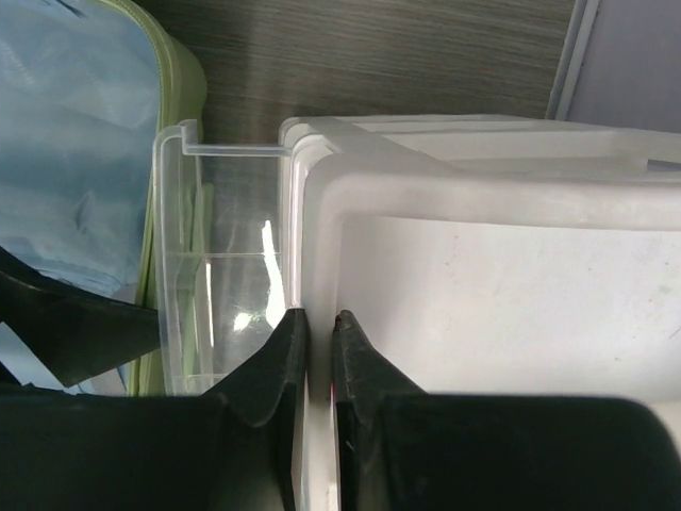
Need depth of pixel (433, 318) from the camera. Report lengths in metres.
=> 0.24 metres
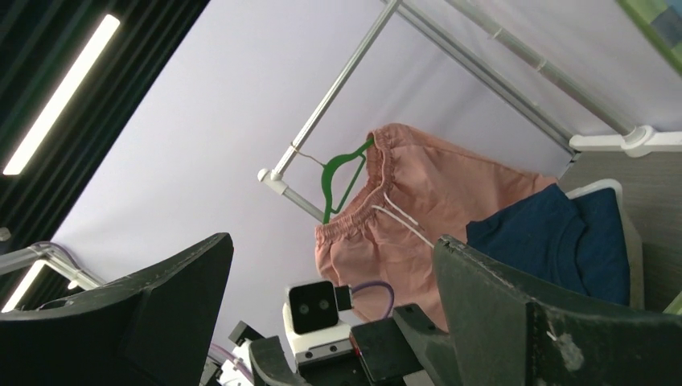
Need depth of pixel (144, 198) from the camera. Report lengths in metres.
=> 0.87 metres
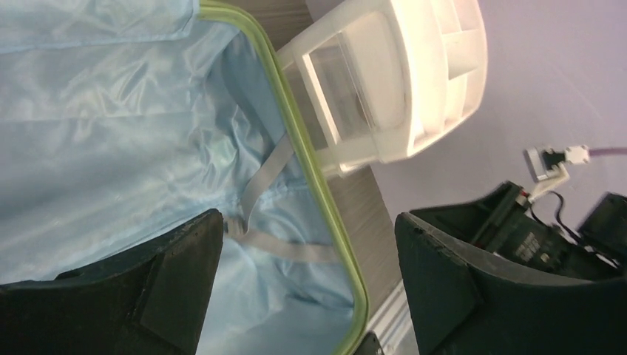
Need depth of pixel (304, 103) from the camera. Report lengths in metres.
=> 0.41 metres
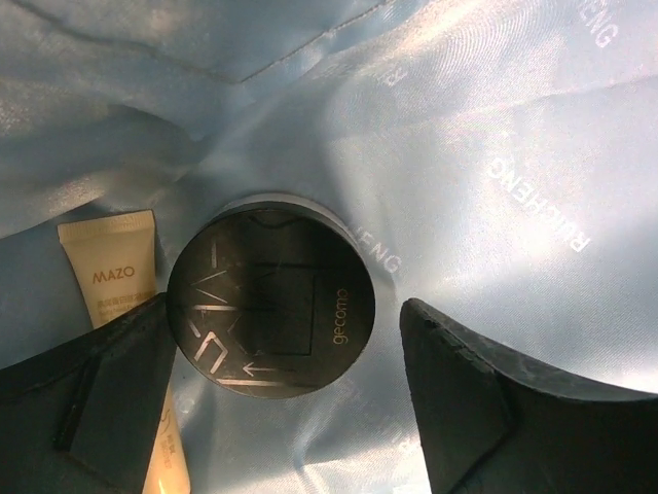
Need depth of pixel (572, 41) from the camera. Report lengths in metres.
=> 0.13 metres
